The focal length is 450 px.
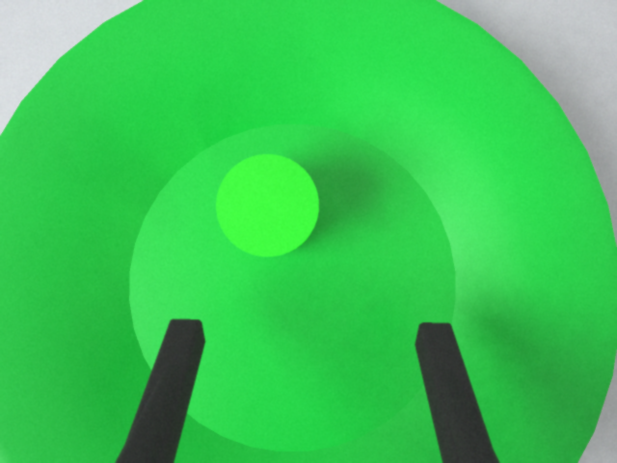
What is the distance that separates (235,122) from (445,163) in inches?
2.17

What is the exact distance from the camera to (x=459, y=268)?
0.382 feet

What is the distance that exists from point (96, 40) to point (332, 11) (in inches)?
2.18

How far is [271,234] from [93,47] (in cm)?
6.1

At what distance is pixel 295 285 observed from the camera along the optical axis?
0.12 meters

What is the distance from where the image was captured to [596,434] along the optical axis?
0.12 meters

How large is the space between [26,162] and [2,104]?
0.03 m

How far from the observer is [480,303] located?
0.11 metres

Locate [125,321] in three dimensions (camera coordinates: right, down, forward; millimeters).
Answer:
(-47, 23, 114)

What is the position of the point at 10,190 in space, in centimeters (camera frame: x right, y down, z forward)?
(-6.9, -0.9, 10.3)

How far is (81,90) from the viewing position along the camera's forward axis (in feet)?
0.34

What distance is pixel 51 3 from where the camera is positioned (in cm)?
12.2

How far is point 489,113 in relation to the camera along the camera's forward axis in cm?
10.8

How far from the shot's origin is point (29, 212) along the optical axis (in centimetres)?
10.5
